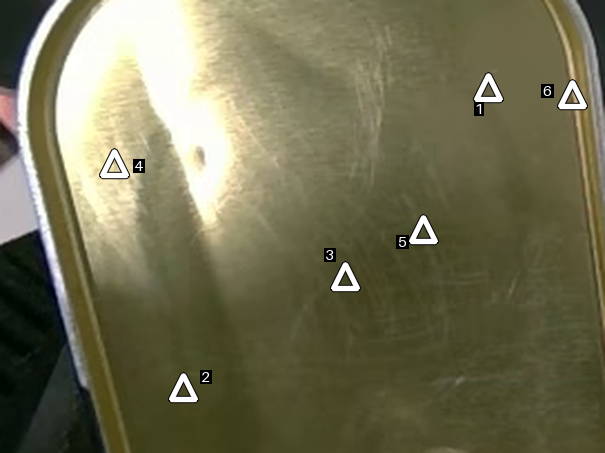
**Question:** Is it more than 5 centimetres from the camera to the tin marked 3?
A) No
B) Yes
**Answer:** B

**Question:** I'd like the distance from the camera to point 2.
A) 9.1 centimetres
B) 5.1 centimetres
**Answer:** A

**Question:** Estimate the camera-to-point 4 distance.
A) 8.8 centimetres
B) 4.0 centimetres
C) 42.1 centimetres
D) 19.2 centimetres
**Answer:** A

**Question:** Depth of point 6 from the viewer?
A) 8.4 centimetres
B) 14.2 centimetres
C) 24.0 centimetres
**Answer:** A

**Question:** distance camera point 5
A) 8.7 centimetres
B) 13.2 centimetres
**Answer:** A

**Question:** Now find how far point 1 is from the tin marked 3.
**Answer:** 2.4 centimetres

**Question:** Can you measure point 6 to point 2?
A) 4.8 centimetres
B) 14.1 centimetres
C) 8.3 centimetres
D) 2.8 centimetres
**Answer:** A

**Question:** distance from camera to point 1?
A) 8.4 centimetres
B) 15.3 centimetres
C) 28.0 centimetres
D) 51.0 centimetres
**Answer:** A

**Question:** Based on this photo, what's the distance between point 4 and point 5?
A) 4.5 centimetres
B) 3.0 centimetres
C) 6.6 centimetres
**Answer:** B

